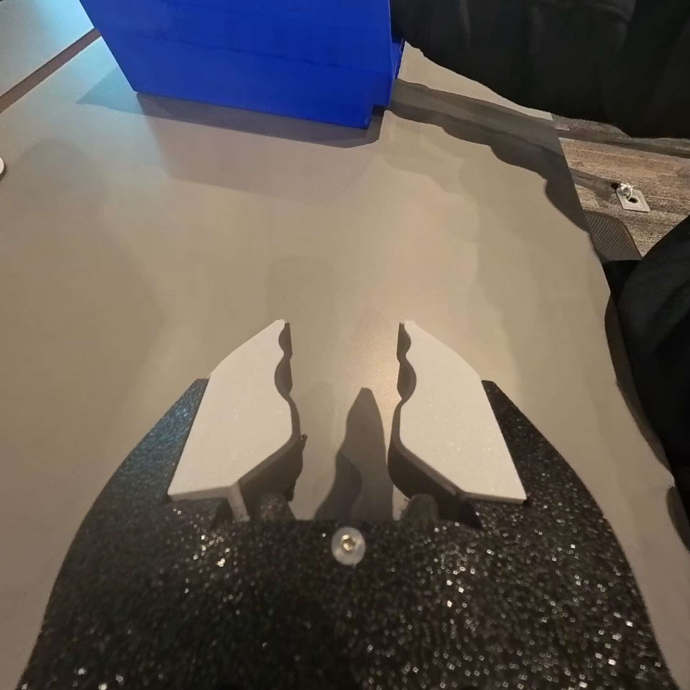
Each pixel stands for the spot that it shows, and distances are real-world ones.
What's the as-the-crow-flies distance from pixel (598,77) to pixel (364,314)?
The segment joining pixel (598,77) and pixel (364,314) has a length of 0.285 meters.

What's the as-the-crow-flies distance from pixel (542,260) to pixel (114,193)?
The segment joining pixel (542,260) and pixel (114,193) has a length of 0.369 meters.

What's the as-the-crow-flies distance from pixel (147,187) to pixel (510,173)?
The segment joining pixel (147,187) and pixel (510,173) has a length of 0.346 meters.

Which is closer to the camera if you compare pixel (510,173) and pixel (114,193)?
Of pixel (510,173) and pixel (114,193), the camera is closer to pixel (114,193).

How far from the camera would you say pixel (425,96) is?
In this image, the depth of pixel (425,96) is roughly 0.355 meters.

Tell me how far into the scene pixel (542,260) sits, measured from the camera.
From where the picture was taken, pixel (542,260) is about 0.241 meters away.

